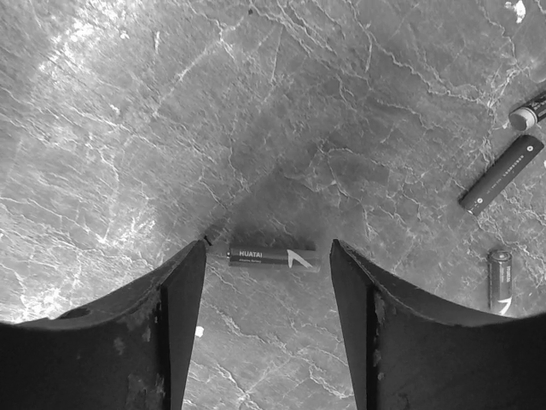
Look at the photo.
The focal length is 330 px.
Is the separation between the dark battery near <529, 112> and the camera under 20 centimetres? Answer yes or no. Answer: Yes
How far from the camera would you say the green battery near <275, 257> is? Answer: About 15.1 centimetres
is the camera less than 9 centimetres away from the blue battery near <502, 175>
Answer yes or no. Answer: No
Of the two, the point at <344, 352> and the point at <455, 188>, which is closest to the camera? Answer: The point at <455, 188>
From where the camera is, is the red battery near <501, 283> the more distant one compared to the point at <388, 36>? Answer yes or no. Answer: Yes
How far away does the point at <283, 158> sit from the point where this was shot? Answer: About 14.3 centimetres
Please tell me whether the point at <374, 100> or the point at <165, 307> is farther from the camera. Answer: The point at <374, 100>
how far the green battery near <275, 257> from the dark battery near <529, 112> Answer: About 12.8 centimetres
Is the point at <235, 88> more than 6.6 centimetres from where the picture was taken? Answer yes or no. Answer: Yes
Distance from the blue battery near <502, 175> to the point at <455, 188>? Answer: About 2.0 centimetres
